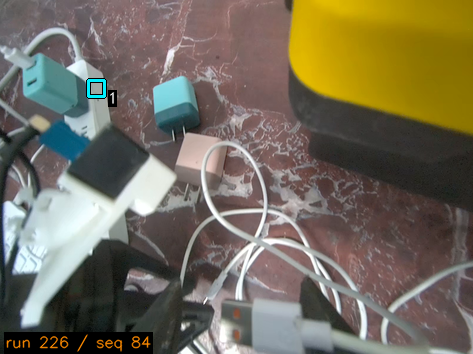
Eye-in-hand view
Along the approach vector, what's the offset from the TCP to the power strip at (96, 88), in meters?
0.201 m.

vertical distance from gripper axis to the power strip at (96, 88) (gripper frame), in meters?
0.066 m up.

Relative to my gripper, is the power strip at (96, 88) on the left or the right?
Left.

